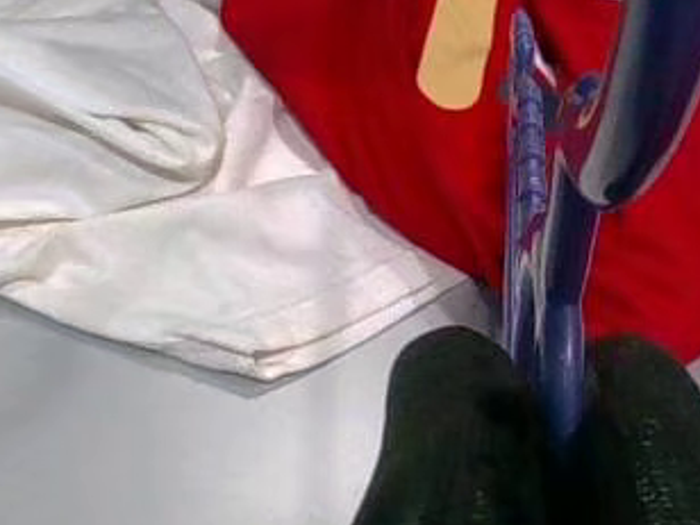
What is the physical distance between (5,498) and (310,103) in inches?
6.49

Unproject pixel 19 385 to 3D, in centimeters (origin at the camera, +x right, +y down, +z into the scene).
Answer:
(-8.4, 3.2, 25.0)

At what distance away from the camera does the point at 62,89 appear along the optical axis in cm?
30.9

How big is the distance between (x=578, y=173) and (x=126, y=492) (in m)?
0.19

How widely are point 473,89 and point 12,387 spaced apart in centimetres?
18.1

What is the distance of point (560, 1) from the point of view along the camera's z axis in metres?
0.38

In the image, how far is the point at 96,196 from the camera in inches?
11.48

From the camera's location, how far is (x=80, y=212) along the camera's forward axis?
288 millimetres

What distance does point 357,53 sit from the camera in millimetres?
340

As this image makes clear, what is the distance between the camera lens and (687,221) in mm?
316

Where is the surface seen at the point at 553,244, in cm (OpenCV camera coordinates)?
(1.7, -0.1, 7.5)

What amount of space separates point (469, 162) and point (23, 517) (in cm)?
16.8

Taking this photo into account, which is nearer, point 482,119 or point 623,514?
point 623,514

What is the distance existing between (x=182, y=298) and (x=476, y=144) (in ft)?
0.36

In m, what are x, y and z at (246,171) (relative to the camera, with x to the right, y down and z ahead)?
(-0.033, -0.030, 0.320)

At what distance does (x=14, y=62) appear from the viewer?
0.31 meters

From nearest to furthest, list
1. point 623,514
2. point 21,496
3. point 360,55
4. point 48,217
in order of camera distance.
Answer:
point 623,514
point 21,496
point 48,217
point 360,55

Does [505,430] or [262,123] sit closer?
[505,430]

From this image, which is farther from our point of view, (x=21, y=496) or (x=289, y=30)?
(x=289, y=30)

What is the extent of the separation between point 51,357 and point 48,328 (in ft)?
0.03

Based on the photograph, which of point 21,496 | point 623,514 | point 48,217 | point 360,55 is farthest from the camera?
point 360,55

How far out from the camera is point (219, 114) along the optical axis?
33.3 cm

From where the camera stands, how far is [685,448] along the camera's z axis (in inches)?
2.63
